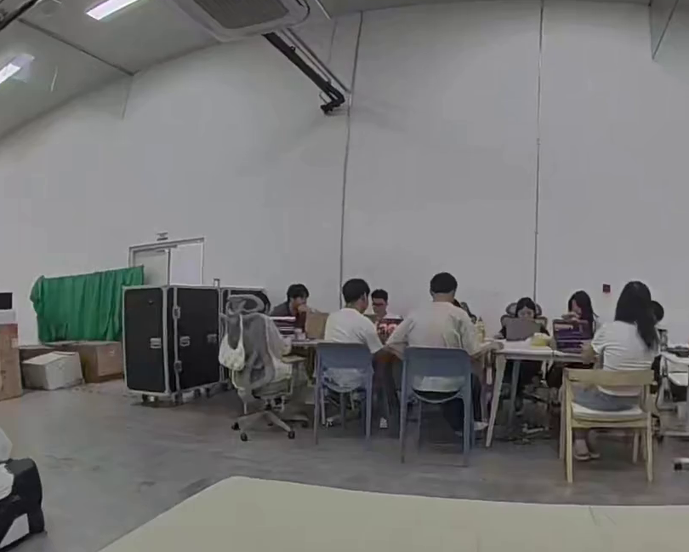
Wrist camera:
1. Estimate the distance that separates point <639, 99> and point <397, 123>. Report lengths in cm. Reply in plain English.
In the real scene, point <639, 99> and point <397, 123> are separated by 314.9 centimetres, point to point.
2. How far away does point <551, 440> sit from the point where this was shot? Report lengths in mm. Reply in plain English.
From the lens, point <551, 440> is about 3356 millimetres away.
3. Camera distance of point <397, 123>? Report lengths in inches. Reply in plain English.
Point <397, 123> appears at a camera distance of 250.2 inches.
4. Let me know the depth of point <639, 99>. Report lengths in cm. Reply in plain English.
The camera sees point <639, 99> at a depth of 516.2 centimetres.
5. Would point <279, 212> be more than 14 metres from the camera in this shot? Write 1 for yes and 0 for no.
0
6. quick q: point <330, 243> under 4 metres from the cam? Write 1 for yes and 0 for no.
0
